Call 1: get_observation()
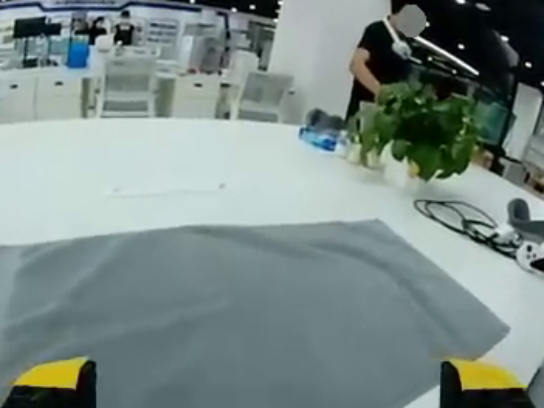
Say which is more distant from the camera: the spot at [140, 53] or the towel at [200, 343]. the spot at [140, 53]
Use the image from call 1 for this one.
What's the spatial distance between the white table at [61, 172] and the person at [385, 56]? roughly 166.5 centimeters
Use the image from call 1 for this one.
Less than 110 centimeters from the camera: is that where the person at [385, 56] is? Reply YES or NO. NO
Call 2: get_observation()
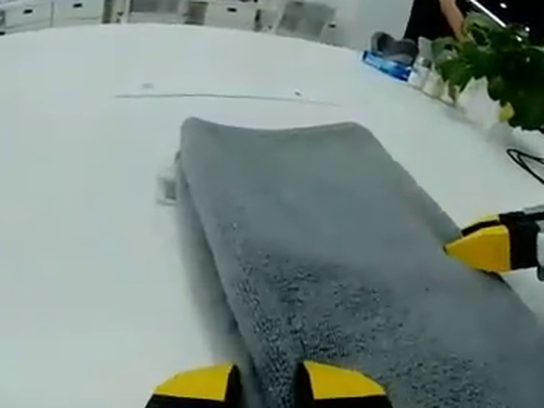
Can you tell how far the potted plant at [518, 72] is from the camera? roughly 51.1 centimeters
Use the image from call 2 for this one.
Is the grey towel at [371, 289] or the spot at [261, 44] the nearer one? the grey towel at [371, 289]
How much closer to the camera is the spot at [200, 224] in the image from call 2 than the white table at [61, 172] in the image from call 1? 37.1 centimeters
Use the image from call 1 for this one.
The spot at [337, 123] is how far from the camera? roughly 105.3 centimeters
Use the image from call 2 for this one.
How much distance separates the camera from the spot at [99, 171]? roughly 21.0 centimeters
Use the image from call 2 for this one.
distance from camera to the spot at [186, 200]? roughly 20.3 centimeters
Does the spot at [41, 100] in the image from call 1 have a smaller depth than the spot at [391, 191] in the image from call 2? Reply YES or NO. NO
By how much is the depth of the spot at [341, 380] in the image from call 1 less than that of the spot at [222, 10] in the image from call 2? 201.2 centimeters
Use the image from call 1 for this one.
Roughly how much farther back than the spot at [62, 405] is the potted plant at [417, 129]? roughly 70.0 centimeters
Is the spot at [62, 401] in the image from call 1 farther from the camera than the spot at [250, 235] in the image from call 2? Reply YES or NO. NO
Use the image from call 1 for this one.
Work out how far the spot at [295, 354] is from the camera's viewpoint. roughly 29.9 centimeters
